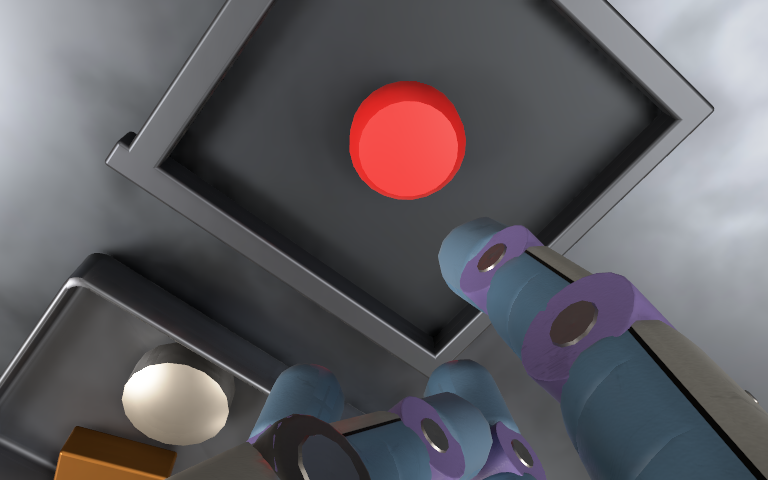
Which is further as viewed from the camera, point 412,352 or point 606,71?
point 412,352

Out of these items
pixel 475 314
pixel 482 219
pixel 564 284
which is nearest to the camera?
pixel 564 284

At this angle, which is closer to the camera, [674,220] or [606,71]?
[606,71]

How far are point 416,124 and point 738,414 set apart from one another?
194 millimetres

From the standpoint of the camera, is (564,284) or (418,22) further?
(418,22)

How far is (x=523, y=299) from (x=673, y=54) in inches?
8.57

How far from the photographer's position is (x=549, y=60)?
0.276 m

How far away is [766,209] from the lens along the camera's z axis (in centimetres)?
31.7

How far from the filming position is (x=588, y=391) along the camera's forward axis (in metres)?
0.087

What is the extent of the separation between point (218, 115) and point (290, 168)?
1.55 inches

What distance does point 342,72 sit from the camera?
277mm

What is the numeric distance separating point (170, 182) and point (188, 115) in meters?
0.032

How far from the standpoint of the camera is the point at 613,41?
0.841 ft

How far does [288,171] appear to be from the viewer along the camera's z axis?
296mm

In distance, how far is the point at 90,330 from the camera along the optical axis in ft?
1.108

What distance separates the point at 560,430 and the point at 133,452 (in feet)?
0.814

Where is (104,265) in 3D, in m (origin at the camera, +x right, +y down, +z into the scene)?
(-0.137, 0.012, 0.312)

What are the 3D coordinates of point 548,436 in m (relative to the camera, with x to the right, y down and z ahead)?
(0.098, 0.117, 0.380)

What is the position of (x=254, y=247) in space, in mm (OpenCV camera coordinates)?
(-60, 3, 294)

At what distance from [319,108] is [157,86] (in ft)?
0.242

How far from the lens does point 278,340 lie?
347 mm

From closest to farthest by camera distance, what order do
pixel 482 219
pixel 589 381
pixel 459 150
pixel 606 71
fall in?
pixel 589 381 < pixel 482 219 < pixel 459 150 < pixel 606 71

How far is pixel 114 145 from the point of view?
10.78 inches
